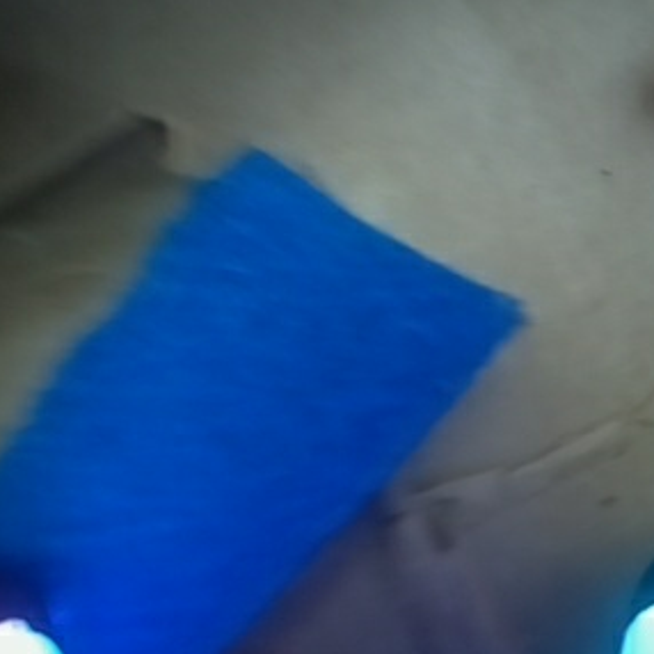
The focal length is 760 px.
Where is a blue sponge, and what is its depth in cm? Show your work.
Position in the image: (289, 348)
Opposite edges: (53, 622), (378, 233)
Size in the image = sqrt((378 - 53)^2 + (622 - 233)^2) = 507 px
Real size ≈ 4.7 cm
Distance from the camera = focal length * real size / size in the image = 760 * 4.7 / 507 = 7.0 cm
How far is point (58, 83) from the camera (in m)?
0.086
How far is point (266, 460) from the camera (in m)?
0.068
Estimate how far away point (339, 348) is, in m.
0.067
